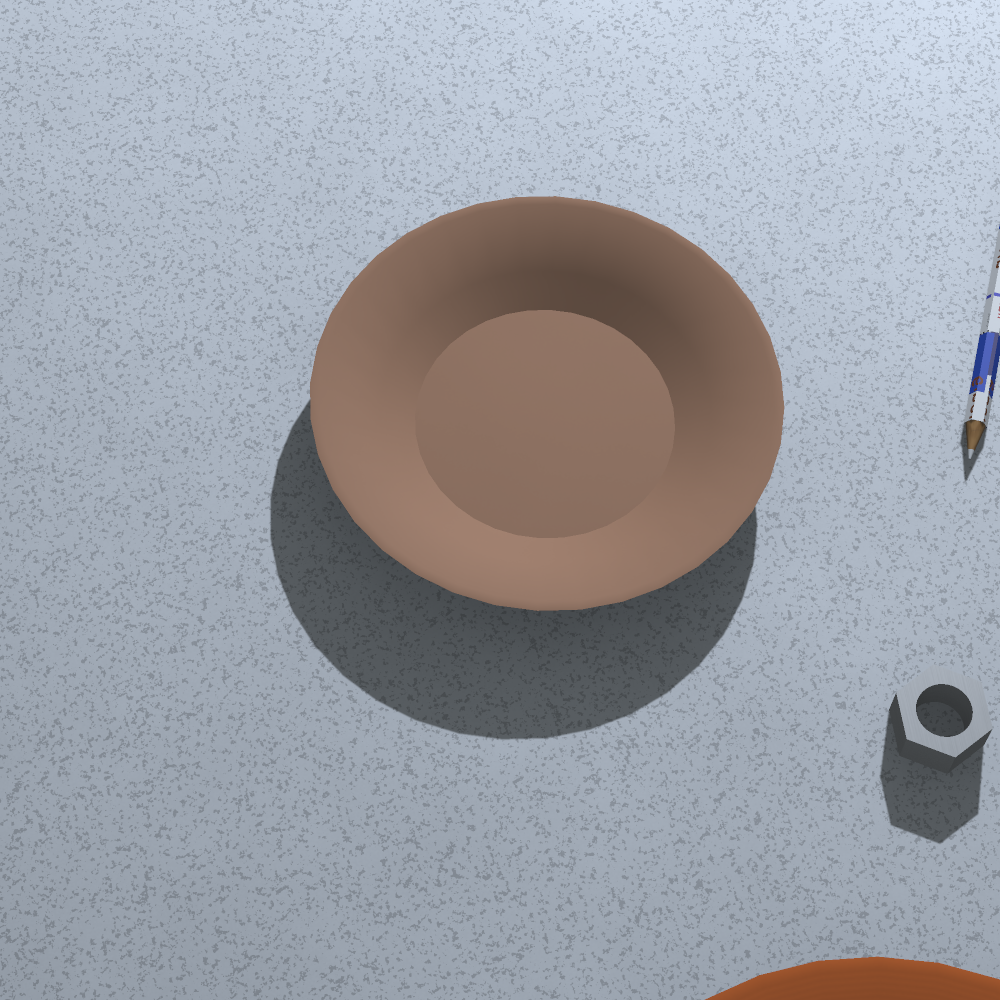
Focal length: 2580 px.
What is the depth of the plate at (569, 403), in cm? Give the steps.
Physical span ≈ 14.5 cm
Endpoints: (310, 403), (783, 403)
Span in pixels = 783 - 310 = 473 px
Depth = focal length · physical span / span in pixels = 2580 · 14.5 / 473 = 79.1 cm
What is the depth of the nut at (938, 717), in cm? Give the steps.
Physical span ≈ 2.9 cm
Endpoints: (893, 700), (987, 736)
Span in pixels = √((987 - 893)² + (736 - 700)²) = 101 px
Depth = focal length · physical span / span in pixels = 2580 · 2.9 / 101 = 74.1 cm
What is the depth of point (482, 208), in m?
0.820
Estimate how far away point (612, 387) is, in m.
0.811
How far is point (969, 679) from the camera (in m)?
0.758
